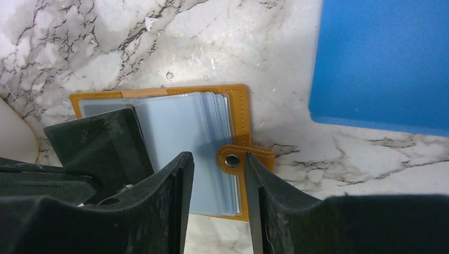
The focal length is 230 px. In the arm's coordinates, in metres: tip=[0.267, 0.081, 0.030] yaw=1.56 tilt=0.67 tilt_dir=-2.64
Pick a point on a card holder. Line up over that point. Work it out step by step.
Card holder: at (234, 92)
Going straight down, the gripper lands at: (221, 153)
Gap right in the image ~ 0.007 m
Gap up in the image ~ 0.040 m
Image right, in the arm's axes = (cos(yaw), sin(yaw)) = (cos(1.56), sin(1.56)) = (0.011, 1.000)
Image up, in the arm's axes = (-sin(yaw), cos(yaw)) = (-1.000, 0.011)
Move = gap right * image right + gap up * image up = 0.007 * (0.011, 1.000) + 0.040 * (-1.000, 0.011) = (-0.040, 0.007) m
New position = tip + move = (0.267, 0.081) + (-0.040, 0.007) = (0.227, 0.088) m
Distance to move = sqrt((-0.040)**2 + 0.007**2) = 0.041 m
Lined up already (within 0.02 m)? 0.041 >= 0.02, so no
